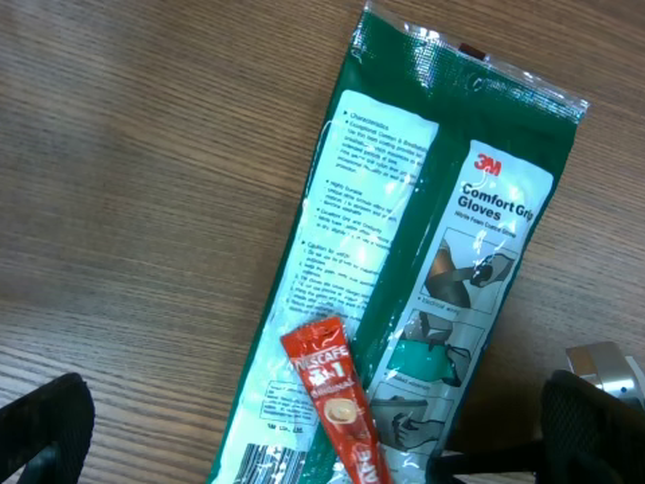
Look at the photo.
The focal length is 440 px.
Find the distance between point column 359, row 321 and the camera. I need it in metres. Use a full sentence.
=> Point column 359, row 321 appears at a camera distance of 0.240m.
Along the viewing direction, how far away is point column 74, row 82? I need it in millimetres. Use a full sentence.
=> Seen from the camera, point column 74, row 82 lies at a depth of 211mm.
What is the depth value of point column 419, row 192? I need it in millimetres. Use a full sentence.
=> The z-distance from the camera to point column 419, row 192 is 227mm.
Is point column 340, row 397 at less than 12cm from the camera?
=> No
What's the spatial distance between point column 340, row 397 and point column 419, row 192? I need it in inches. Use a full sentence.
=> distance from point column 340, row 397 to point column 419, row 192 is roughly 4.6in
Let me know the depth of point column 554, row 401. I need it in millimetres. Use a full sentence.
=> The z-distance from the camera to point column 554, row 401 is 84mm.
